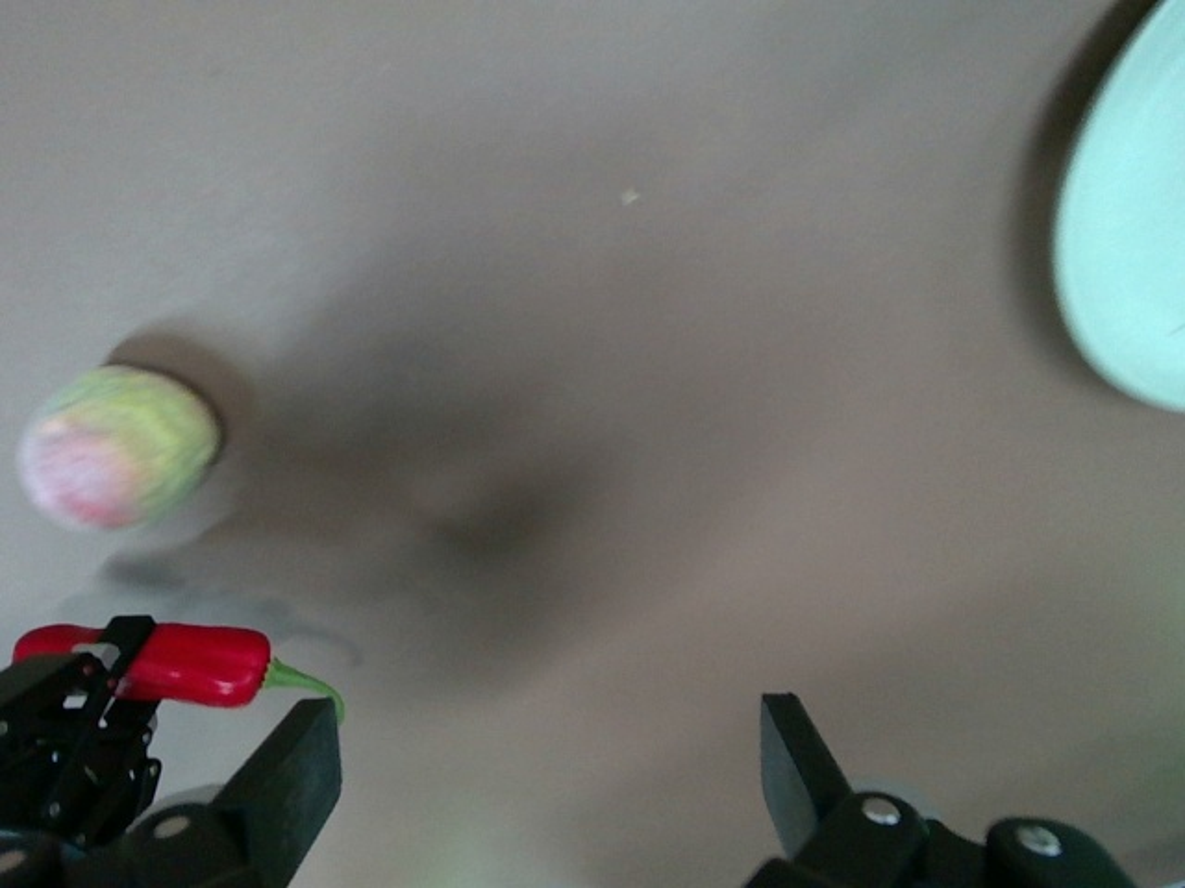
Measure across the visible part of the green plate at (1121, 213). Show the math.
True size ≈ 14.0 cm
Edge pixels: (1119, 60), (1119, 387)
Apparent size = 387 − 60 = 327 px
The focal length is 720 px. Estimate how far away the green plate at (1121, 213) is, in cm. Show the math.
Distance from the camera = focal length × true size / apparent size = 720 × 14.0 / 327 = 30.8 cm
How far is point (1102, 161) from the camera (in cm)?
28.8
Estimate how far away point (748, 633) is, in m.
0.447
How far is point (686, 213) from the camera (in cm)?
31.3
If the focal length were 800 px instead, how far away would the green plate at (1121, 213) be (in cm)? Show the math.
Distance from the camera = focal length × true size / apparent size = 800 × 14.0 / 327 = 34.3 cm
